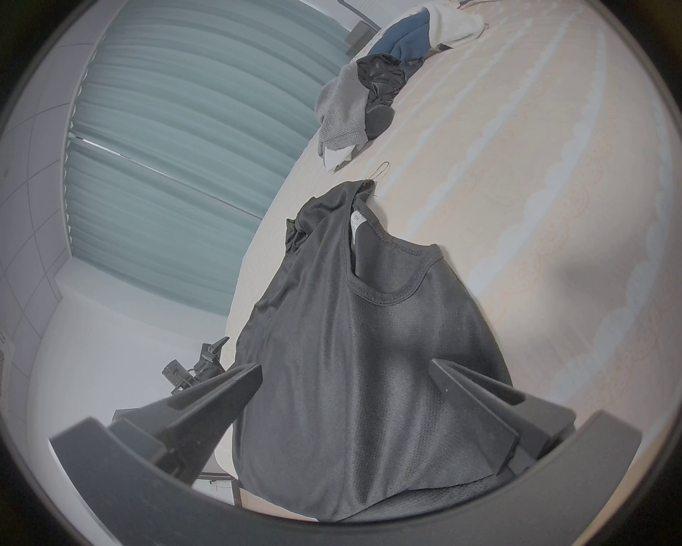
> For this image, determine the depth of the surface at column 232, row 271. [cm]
192.7
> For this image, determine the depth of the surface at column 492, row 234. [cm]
9.8
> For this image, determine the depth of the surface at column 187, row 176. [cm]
114.1
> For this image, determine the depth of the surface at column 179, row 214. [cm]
132.6
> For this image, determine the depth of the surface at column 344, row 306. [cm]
18.6
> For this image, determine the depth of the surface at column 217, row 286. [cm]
203.2
